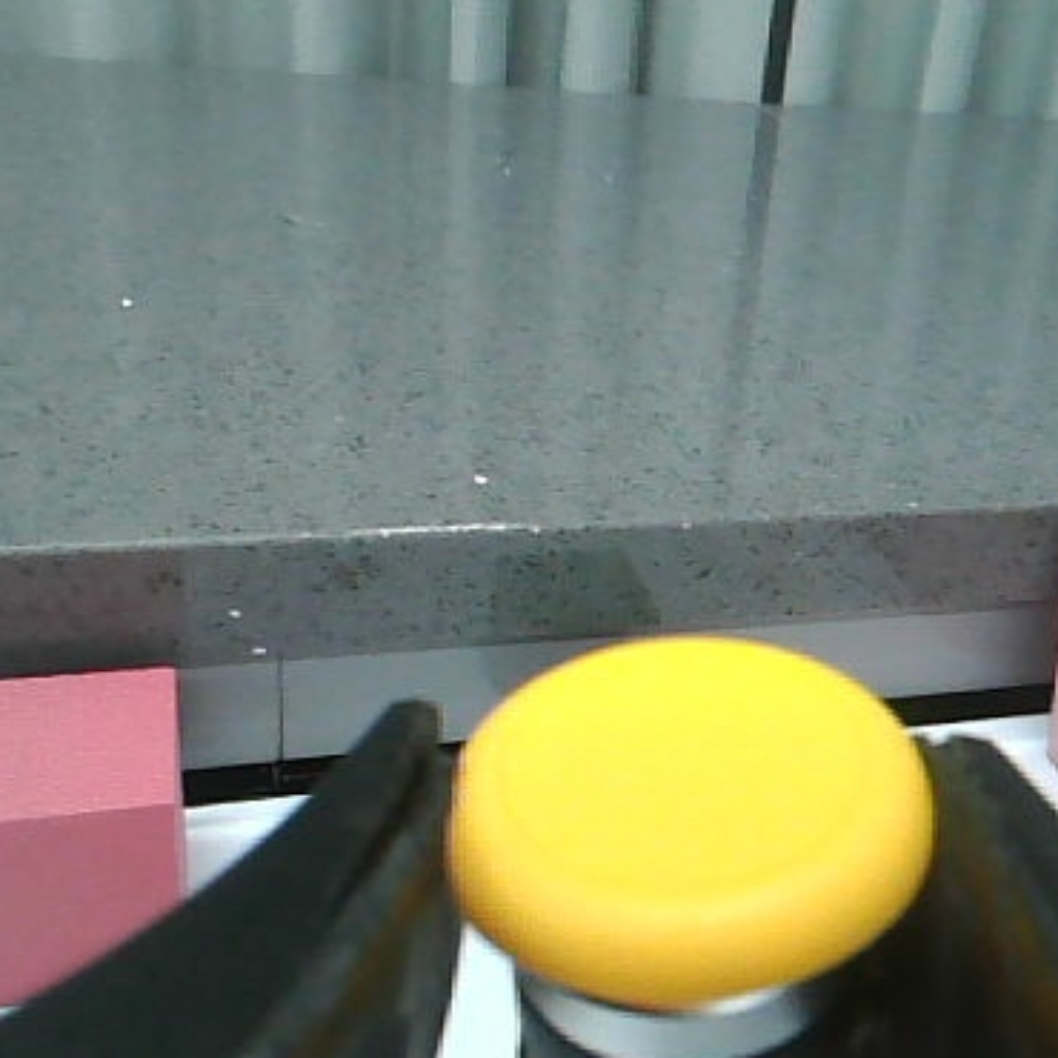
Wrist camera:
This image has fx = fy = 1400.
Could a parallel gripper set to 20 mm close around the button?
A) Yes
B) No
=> B
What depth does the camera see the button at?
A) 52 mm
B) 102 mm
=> B
